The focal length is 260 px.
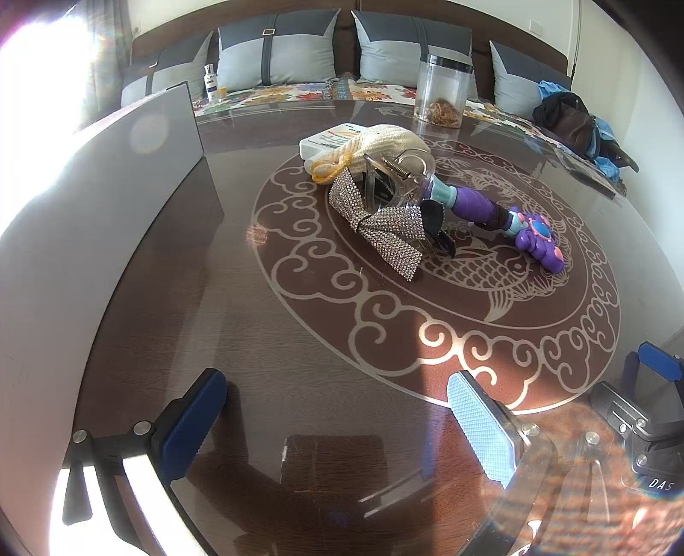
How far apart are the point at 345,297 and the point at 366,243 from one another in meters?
0.043

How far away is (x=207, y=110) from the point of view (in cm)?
66.2

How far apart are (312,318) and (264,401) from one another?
0.156ft

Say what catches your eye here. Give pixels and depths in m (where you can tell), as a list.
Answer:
- rhinestone bow (385,227): 0.140 m
- white box (329,139): 0.225 m
- purple toy wand (513,218): 0.150 m
- grey upright panel (107,193)
- cream drawstring pouch (385,141): 0.171 m

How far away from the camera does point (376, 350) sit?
0.122m

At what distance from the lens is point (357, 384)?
4.44 inches

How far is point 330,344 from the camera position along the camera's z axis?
124 millimetres

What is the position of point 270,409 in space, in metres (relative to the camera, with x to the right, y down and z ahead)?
(-0.028, 0.050, 0.106)

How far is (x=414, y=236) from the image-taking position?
0.135 meters

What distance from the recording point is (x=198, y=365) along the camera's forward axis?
0.116 metres

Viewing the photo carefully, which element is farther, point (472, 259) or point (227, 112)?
point (227, 112)

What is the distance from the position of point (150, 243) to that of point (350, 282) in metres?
0.161

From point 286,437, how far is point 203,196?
0.671ft

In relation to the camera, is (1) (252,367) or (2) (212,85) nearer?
(1) (252,367)

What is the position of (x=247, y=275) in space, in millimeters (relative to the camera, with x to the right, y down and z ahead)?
(-51, -12, 148)

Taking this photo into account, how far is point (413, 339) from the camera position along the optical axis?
0.125 m

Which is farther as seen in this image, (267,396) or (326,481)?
(267,396)

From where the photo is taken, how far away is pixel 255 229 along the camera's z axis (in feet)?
0.563
